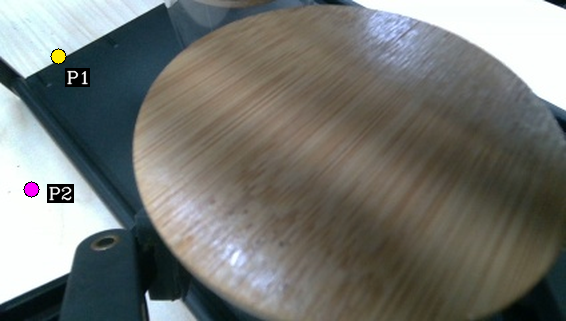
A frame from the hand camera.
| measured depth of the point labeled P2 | 6 inches |
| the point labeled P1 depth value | 8 inches |
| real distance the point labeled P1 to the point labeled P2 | 4 inches |
